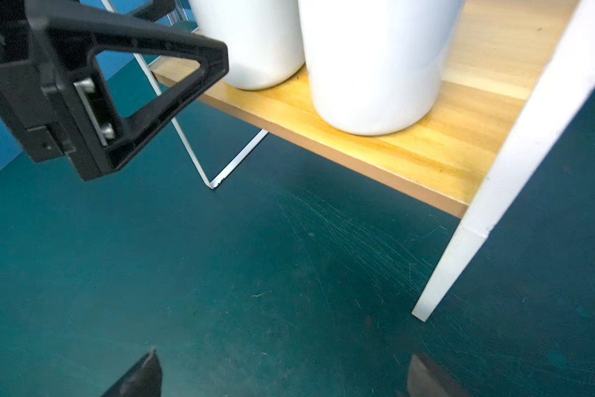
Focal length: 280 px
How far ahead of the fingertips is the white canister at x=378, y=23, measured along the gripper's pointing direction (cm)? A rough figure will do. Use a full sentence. The along-axis distance from the fingertips to the white canister at x=378, y=23 works out to 8 centimetres.
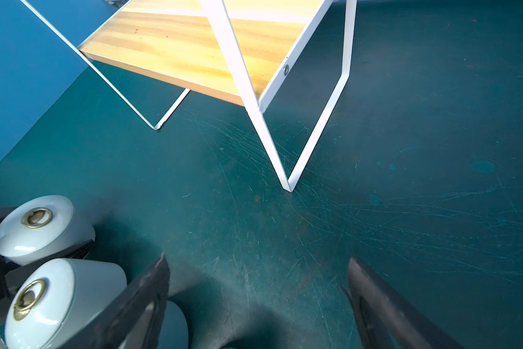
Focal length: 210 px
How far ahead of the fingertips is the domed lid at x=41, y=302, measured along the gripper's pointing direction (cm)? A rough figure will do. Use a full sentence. The along-axis distance from the fingertips to the domed lid at x=41, y=302 works out to 5 centimetres.
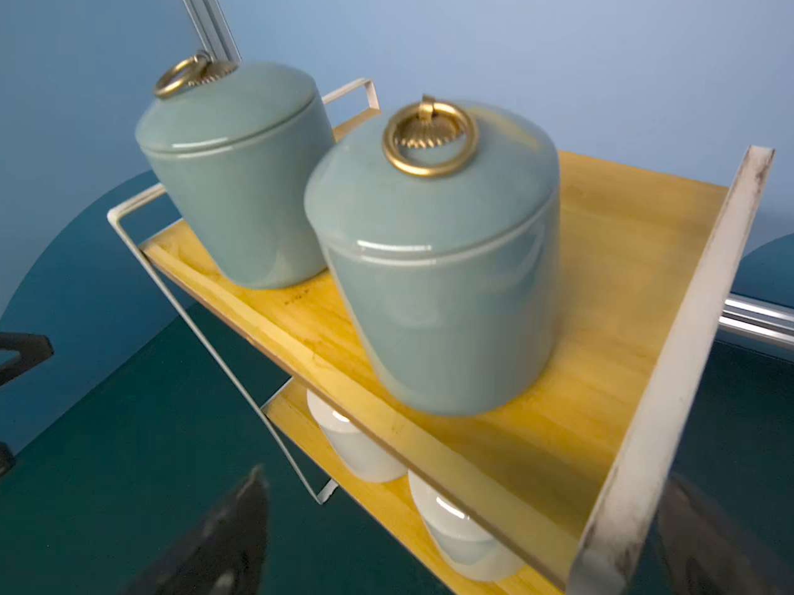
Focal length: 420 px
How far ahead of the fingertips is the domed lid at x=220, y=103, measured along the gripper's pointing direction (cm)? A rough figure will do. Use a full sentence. The along-axis distance from the fingertips to the domed lid at x=220, y=103 works out to 11 centimetres.
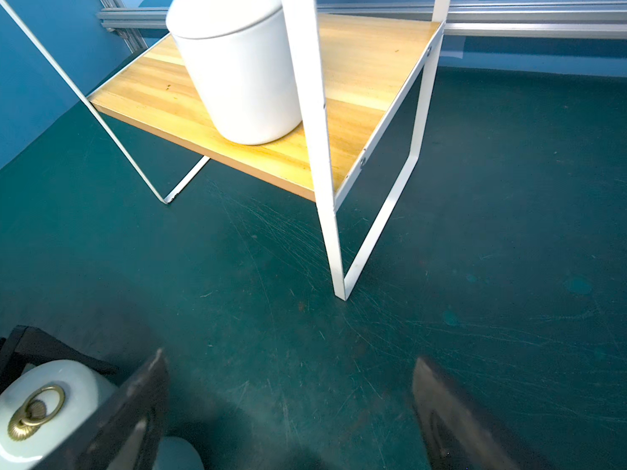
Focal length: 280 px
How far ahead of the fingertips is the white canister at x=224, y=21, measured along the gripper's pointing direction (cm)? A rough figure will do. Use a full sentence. The along-axis distance from the fingertips to the white canister at x=224, y=21 works out to 11 centimetres.
